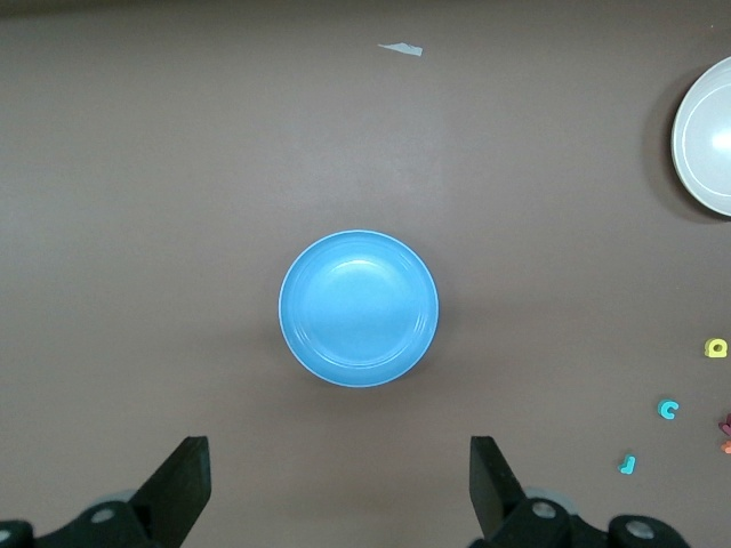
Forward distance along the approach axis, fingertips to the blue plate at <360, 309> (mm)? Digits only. 402
